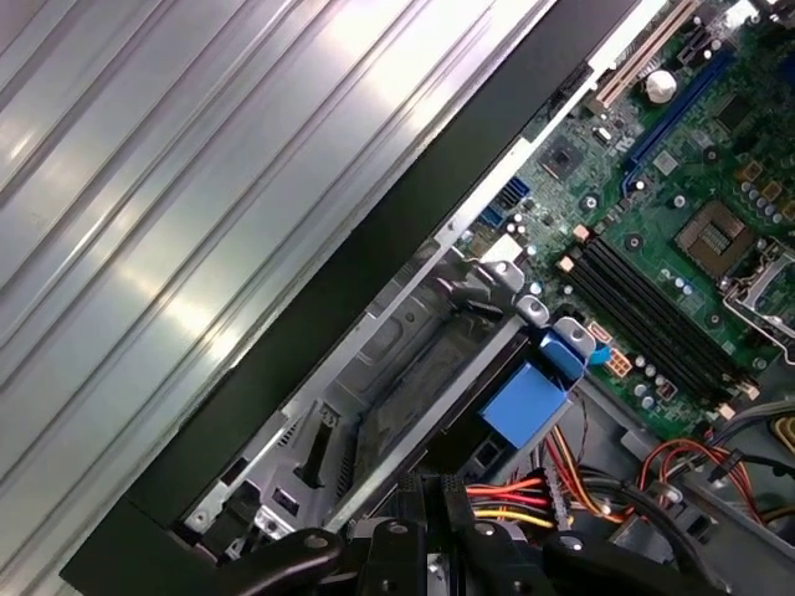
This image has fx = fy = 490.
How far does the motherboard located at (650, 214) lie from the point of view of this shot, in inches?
around 13 inches
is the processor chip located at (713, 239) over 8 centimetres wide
no
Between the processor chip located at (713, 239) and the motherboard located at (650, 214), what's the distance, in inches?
around 2 inches
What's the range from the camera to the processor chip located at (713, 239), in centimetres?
around 32 centimetres
